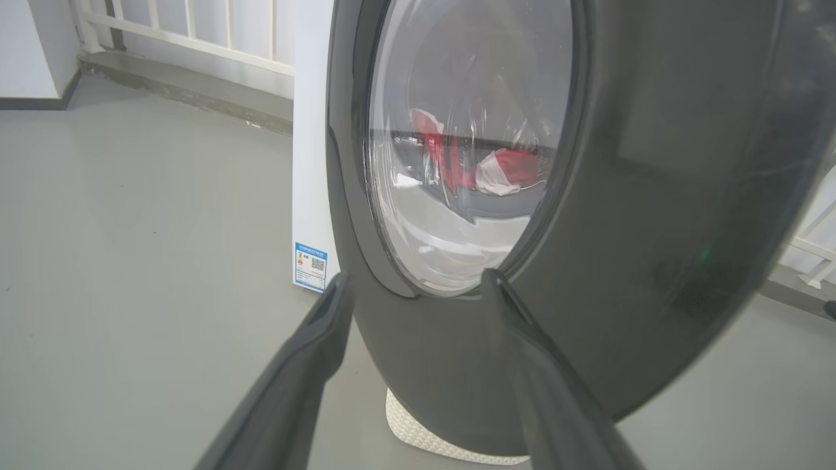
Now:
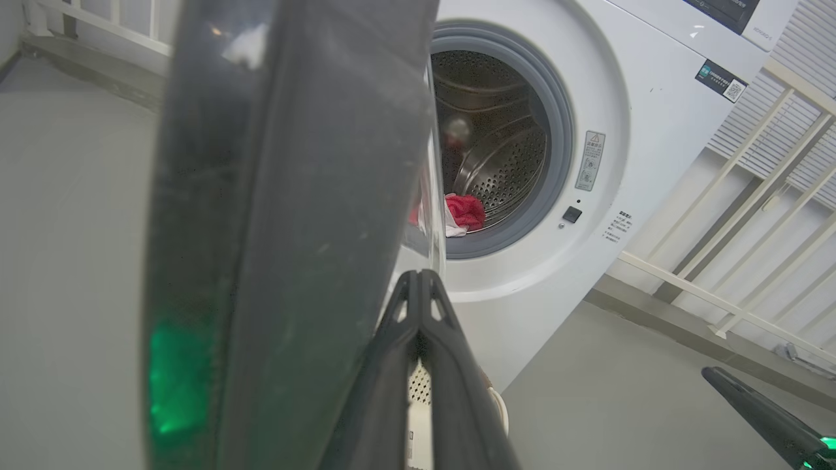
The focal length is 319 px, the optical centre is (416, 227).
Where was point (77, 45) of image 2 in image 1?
[127, 56]
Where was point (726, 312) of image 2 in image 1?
[821, 258]
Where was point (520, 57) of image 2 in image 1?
out of view
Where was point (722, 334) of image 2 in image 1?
[816, 283]
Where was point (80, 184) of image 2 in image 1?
[150, 183]
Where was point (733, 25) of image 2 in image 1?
out of view
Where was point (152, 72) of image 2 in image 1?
[196, 71]
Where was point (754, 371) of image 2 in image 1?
out of view
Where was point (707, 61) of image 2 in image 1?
out of view
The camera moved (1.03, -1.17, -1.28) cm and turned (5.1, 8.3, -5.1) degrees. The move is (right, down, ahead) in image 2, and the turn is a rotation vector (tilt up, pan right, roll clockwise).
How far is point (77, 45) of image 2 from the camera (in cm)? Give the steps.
Match in image 1: (127, 56)
Lens distortion: too large to triangulate
Depth by eye: about 129.4 cm
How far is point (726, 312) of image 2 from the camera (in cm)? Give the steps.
Match in image 1: (821, 258)
Lens distortion: too large to triangulate
Depth by eye: about 124.9 cm
